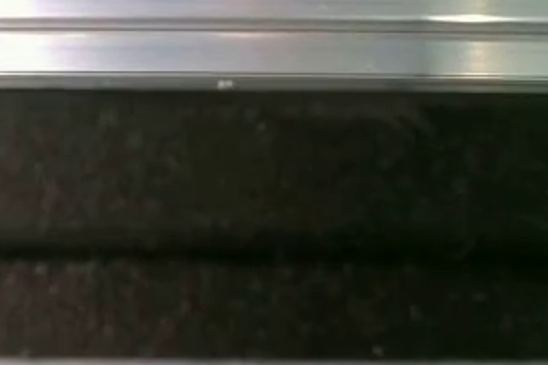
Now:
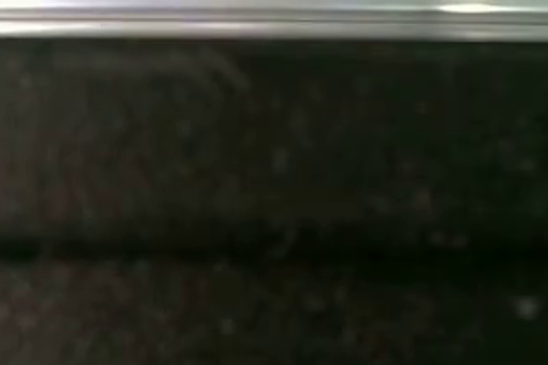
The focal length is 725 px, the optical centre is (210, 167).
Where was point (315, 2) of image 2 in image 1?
[338, 14]
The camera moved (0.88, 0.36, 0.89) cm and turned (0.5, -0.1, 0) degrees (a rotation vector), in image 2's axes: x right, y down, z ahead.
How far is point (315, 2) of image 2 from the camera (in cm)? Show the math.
Match in image 1: (338, 14)
Lens distortion: small
Corrected for the turn = (338, 14) rotated by (-0.5, 0.1, 0) degrees = (339, 21)
Disparity in x = 339 − 315 = 24 px
Pixels from centre = 339 − 210 = 129 px
Depth = (focal length × move right − pixels from centre × move ahead) / disparity = (725 × 0.88 − 129 × 0.89) / 24 = (638 − 114.81) / 24 = 523.19 / 24 = 21.8 cm
